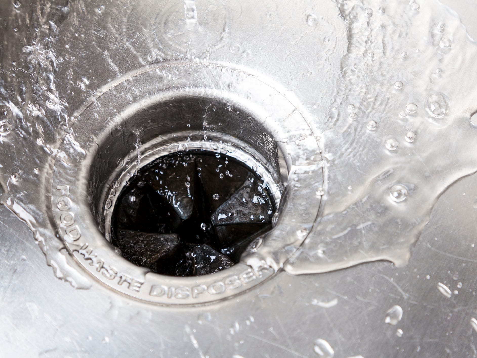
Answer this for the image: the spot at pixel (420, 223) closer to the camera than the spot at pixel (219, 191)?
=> Yes.
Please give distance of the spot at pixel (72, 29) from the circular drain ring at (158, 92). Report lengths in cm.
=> Around 5.0 centimeters.
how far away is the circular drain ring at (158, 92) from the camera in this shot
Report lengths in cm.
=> Around 28.7 centimeters.
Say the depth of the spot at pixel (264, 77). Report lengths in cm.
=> Around 28.9 centimeters.
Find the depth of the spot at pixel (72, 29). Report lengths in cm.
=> Around 29.5 centimeters.
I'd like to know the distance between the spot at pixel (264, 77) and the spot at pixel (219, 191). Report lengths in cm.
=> Around 6.2 centimeters.
